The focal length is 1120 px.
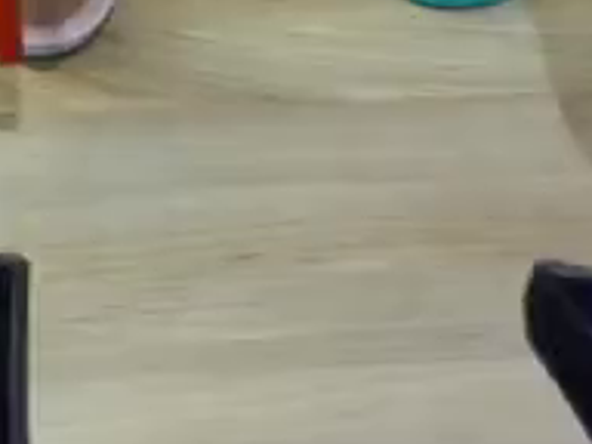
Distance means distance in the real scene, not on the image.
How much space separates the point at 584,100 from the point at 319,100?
13.5 cm

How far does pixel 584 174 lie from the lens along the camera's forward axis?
0.595 m

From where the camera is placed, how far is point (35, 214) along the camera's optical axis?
1.691 ft

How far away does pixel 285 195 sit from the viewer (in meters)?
0.551

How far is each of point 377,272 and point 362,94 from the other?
97mm

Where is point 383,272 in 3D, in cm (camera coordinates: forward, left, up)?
(54.6, -3.8, -2.3)

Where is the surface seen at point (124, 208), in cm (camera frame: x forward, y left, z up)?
(52.7, 8.0, 0.6)

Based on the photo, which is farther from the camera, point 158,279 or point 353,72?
point 353,72

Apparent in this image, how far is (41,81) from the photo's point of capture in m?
0.545

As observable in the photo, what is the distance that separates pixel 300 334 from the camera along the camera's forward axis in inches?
20.59

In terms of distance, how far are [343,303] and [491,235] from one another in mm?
83

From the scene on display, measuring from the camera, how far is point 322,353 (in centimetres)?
52.2

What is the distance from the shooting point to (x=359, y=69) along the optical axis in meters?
0.591

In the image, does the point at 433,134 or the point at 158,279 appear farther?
the point at 433,134

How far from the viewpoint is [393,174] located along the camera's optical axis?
57.0 centimetres

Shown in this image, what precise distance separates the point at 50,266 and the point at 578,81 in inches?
11.39

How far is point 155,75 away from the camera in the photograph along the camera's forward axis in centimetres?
56.2

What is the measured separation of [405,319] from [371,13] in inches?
6.61

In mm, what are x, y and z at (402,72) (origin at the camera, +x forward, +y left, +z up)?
(597, -52, 76)

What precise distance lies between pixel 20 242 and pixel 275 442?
144mm
